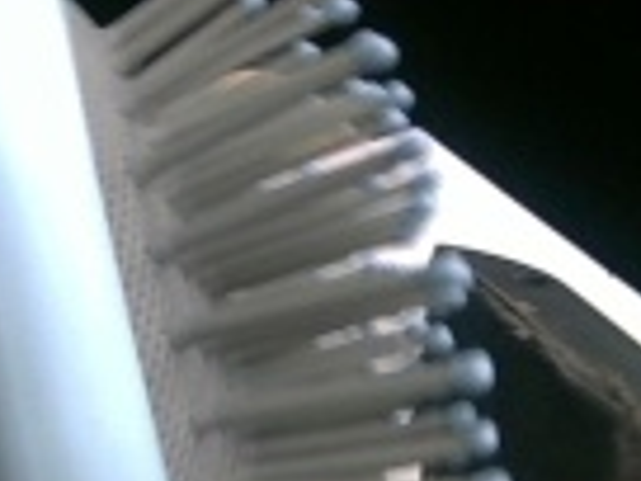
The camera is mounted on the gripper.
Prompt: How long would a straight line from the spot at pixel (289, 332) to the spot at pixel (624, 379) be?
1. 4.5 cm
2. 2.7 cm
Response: 2. 2.7 cm

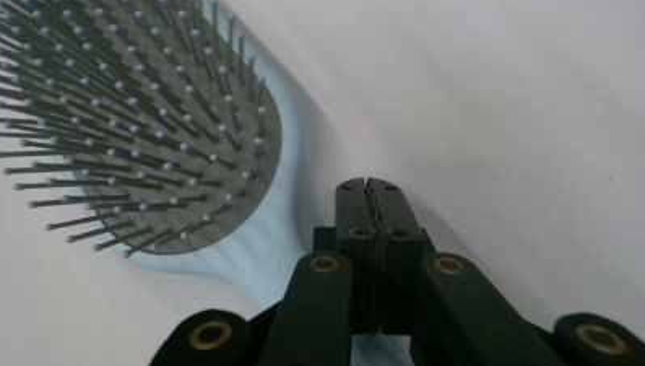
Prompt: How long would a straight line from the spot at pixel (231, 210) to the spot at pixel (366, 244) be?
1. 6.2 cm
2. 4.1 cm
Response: 2. 4.1 cm

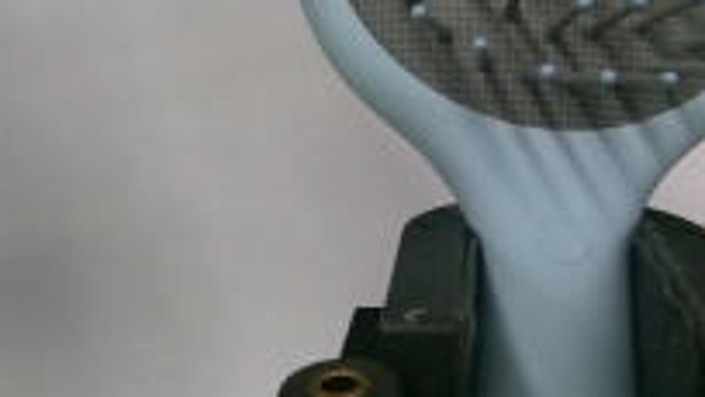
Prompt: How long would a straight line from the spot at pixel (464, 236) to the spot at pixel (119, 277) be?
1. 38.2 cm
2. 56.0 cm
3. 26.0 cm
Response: 3. 26.0 cm

